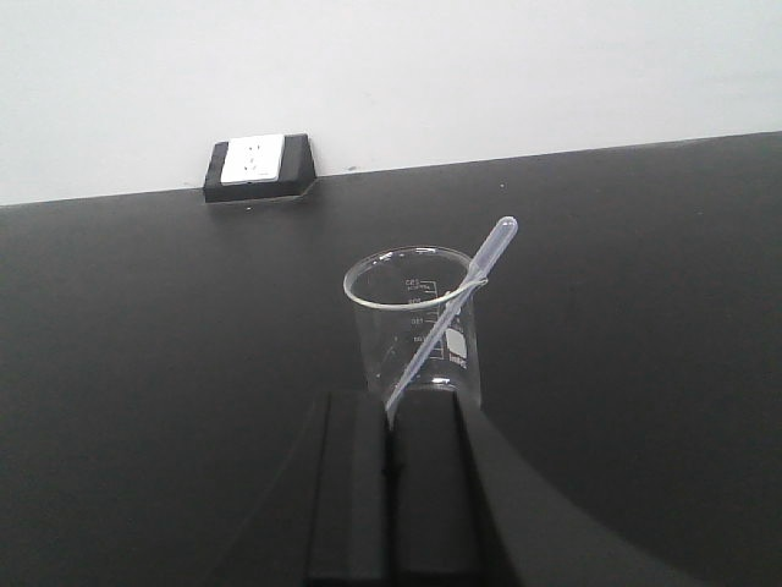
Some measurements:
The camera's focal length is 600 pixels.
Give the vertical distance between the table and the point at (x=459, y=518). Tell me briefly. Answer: Its height is 0.157 m.
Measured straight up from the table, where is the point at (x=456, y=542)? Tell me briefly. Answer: It's 0.158 m up.
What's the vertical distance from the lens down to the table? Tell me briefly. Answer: It's 0.223 m up.
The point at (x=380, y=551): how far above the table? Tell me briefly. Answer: It's 0.163 m up.
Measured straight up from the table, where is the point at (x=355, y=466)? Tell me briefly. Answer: Its height is 0.162 m.
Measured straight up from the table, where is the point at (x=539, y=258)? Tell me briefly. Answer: Its height is 0.000 m.
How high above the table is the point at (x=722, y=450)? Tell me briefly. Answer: It's 0.000 m up.
